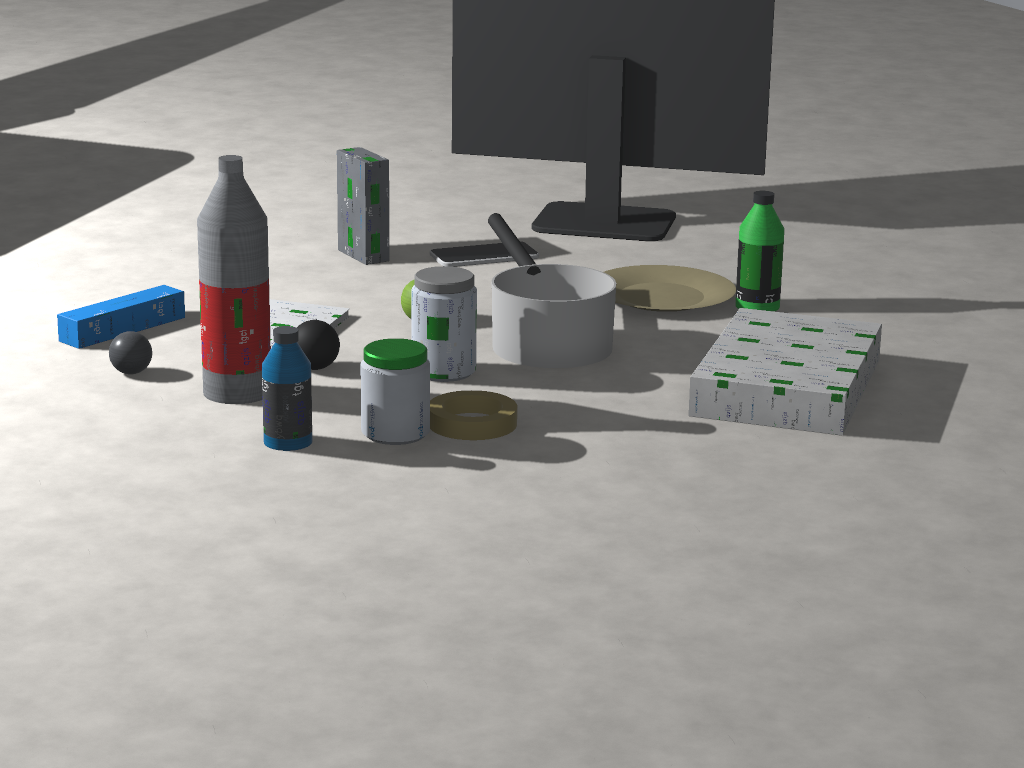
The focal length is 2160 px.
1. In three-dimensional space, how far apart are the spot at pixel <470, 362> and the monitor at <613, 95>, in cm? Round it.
78
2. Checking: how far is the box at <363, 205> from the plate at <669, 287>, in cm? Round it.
48
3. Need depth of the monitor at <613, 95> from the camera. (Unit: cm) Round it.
346
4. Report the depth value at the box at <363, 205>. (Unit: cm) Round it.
330
